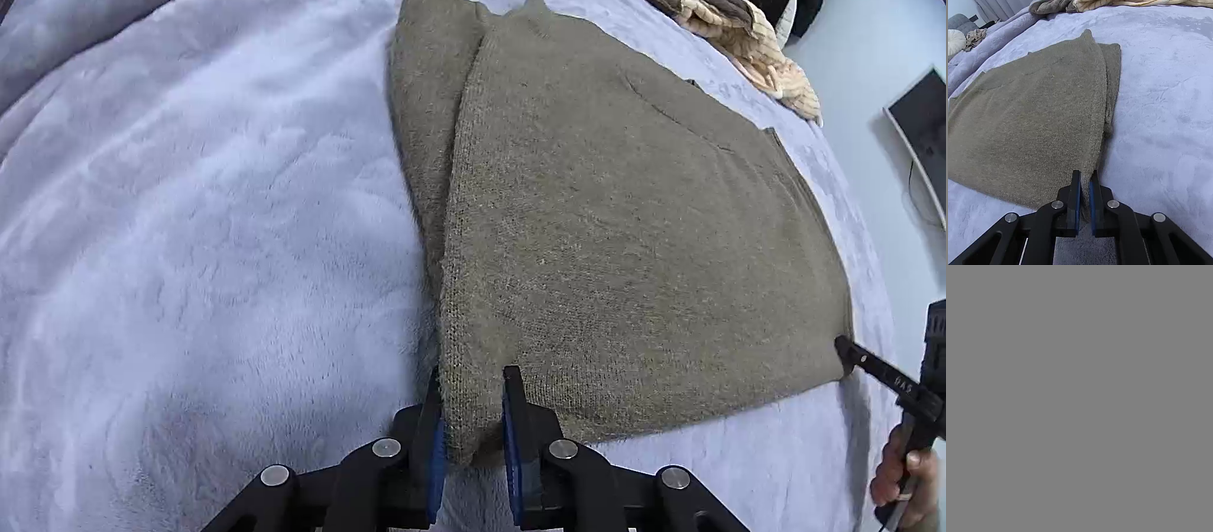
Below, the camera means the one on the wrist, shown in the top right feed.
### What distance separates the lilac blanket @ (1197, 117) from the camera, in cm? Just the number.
11.9

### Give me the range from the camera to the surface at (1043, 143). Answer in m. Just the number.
0.156

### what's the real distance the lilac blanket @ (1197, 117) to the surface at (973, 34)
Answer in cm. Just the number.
151.7

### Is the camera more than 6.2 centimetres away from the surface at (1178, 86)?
yes

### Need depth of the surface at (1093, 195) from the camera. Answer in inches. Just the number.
3.4

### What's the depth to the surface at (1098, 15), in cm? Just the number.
27.4

